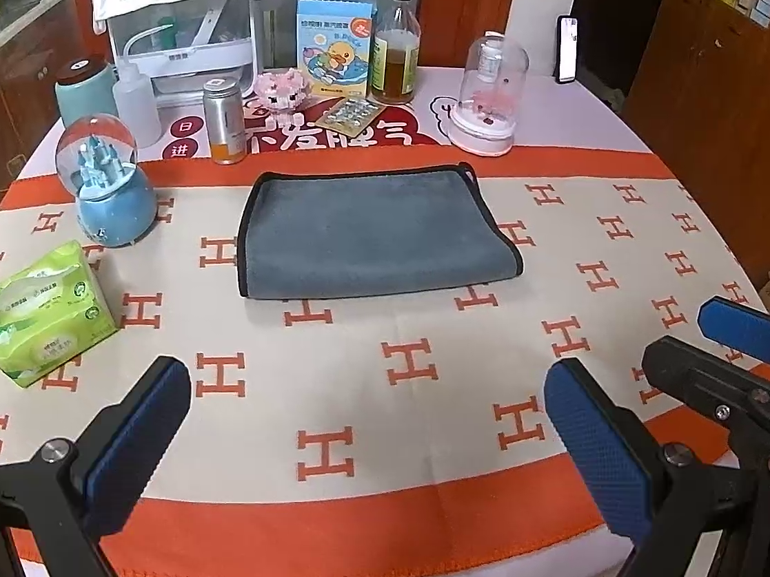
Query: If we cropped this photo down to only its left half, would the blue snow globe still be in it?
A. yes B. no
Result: A.
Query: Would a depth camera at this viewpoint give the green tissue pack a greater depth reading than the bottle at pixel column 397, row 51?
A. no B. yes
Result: A.
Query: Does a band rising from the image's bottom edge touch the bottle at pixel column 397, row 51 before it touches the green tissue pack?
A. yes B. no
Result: B.
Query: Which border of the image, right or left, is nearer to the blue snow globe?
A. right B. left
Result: B.
